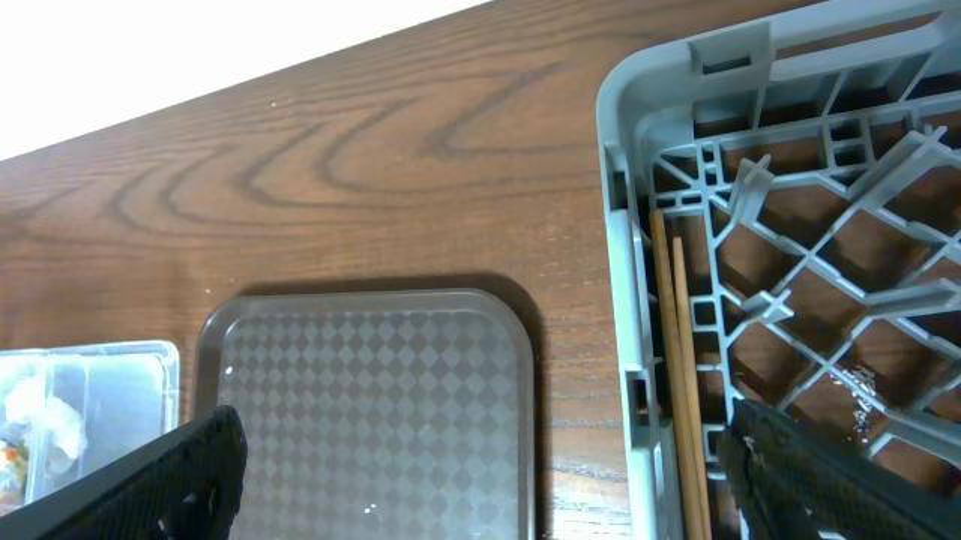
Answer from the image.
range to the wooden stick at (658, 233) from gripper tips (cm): 21.2
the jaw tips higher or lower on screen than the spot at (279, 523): higher
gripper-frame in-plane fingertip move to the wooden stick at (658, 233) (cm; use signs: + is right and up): 10.1, -2.4
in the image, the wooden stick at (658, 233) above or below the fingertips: above
